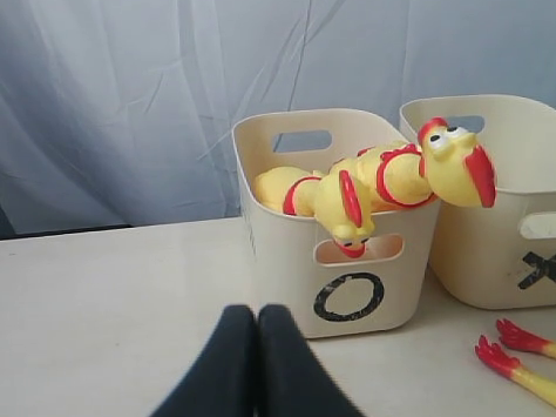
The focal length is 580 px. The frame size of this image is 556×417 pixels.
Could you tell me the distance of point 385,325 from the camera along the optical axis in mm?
565

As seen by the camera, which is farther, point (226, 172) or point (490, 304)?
point (226, 172)

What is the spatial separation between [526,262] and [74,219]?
0.77 meters

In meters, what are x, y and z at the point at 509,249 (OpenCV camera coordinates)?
(0.216, 0.038, 0.555)

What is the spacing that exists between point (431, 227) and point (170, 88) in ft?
1.49

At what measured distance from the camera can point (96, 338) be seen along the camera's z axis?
561 mm

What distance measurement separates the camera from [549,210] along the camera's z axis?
53.4cm

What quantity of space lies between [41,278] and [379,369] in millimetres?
380

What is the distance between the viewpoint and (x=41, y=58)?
2.602ft

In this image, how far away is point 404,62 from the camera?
836mm

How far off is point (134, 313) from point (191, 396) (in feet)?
1.76

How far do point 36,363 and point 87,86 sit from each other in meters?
0.42

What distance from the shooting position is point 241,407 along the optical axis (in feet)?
0.27

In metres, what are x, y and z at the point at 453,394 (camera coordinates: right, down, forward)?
(0.149, 0.157, 0.508)

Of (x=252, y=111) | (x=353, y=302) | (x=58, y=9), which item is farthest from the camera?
(x=252, y=111)

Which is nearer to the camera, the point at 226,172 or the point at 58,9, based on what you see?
the point at 58,9

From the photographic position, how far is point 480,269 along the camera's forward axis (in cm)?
57.6

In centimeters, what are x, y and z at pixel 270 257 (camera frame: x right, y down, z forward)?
(-0.7, 4.5, 52.3)

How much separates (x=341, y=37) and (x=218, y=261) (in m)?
0.36

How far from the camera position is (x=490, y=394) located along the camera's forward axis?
508mm

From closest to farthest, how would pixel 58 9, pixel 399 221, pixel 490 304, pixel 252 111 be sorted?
pixel 399 221 < pixel 490 304 < pixel 58 9 < pixel 252 111

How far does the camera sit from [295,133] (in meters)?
0.73

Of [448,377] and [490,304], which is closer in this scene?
[448,377]
